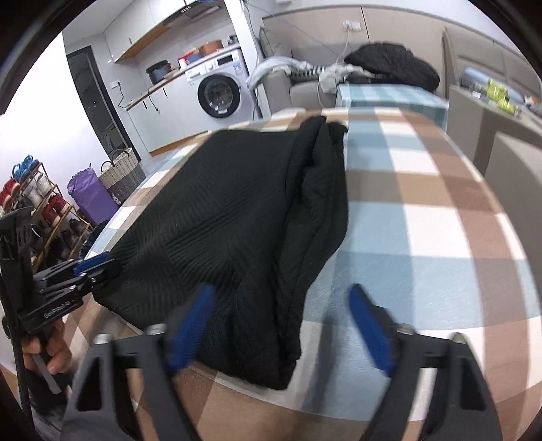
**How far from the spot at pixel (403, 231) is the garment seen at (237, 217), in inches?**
7.3 inches

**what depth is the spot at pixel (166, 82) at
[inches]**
71.9 inches

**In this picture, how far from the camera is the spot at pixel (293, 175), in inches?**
8.8 inches

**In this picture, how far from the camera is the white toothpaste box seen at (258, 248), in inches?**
not in frame

